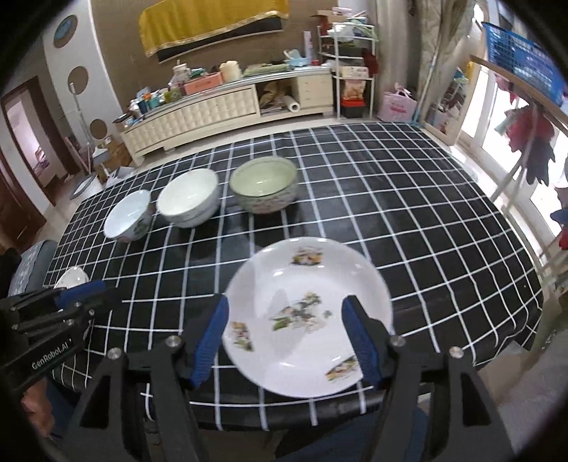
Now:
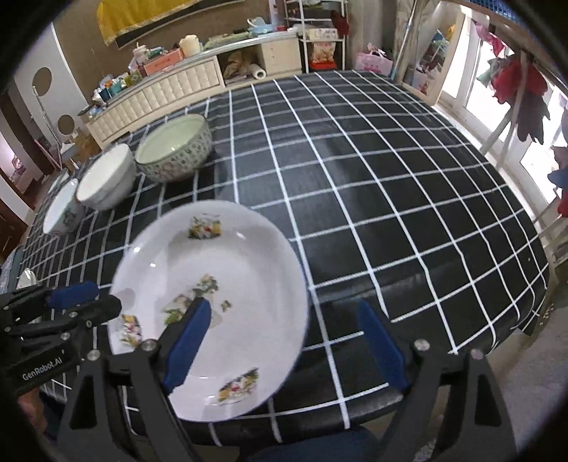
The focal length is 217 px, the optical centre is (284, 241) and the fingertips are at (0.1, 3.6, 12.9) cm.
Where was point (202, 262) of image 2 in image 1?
[306, 283]
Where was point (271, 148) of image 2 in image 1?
[343, 196]
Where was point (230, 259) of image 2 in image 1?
[329, 282]
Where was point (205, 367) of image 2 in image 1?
[310, 358]
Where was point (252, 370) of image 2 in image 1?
[350, 357]
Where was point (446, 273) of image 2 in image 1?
[464, 295]
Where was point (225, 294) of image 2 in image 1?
[327, 306]
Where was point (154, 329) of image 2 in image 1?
[263, 333]
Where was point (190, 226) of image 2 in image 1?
[295, 255]
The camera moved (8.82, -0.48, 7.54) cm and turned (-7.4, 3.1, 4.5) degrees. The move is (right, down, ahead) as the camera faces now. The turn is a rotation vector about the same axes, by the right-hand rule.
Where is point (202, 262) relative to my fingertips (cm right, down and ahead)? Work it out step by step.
In image 1: (306, 283)
Lens distortion: small
Without the rotation = (306, 283) rotated by (7.4, -3.1, -4.5) degrees = (296, 253)
Parallax in x = 296 − 202 = 94 px
Pixels from centre = 296 − 284 = 12 px
Depth = (focal length × move right − pixels from centre × move ahead) ÷ parallax = (217 × 8.82 − 12 × 7.54) ÷ 94 = (1913.94 − 90.48) ÷ 94 = 1823.46 ÷ 94 = 19.4 cm
Right of the camera ≈ -7.7 cm
Down from the camera ≈ 2.0 cm
From the fingertips = (right, down, depth) − fingertips = (-7.7, 2.0, 19.4) − (0.1, 3.6, 12.9) = (-7.8, -1.6, 6.5) cm
Is that point where the fingertips would close? no
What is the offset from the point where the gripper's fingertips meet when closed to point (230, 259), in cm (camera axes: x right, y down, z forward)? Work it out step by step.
In image 1: (329, 282)
Lens distortion: small
Without the rotation = (329, 282) rotated by (7.4, -3.1, -4.5) degrees = (318, 250)
Parallax in x = 318 − 230 = 88 px
Pixels from centre = 318 − 284 = 34 px
Depth = (focal length × move right − pixels from centre × move ahead) ÷ parallax = (217 × 8.82 − 34 × 7.54) ÷ 88 = (1913.94 − 256.36) ÷ 88 = 1657.58 ÷ 88 = 18.8 cm
Right of the camera = (x − centre x) × depth ÷ focal length = (230 − 284) × 18.8 ÷ 217 = -4.7 cm
Down from the camera = (y − centre y) × depth ÷ focal length = (259 − 241) × 18.8 ÷ 217 = 1.6 cm
From the fingertips = (right, down, depth) − fingertips = (-4.7, 1.6, 18.8) − (0.1, 3.6, 12.9) = (-4.8, -2.0, 5.9) cm
Is that point where the fingertips would close? no
